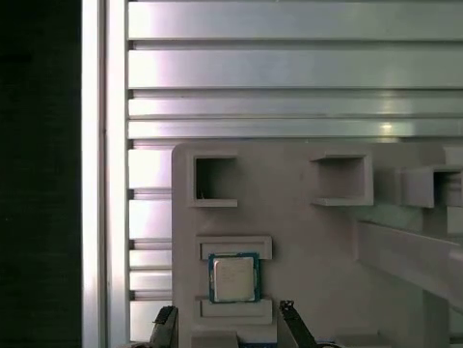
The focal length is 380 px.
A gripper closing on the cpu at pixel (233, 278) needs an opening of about 0.04 metres.
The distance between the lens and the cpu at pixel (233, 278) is 0.28 metres.
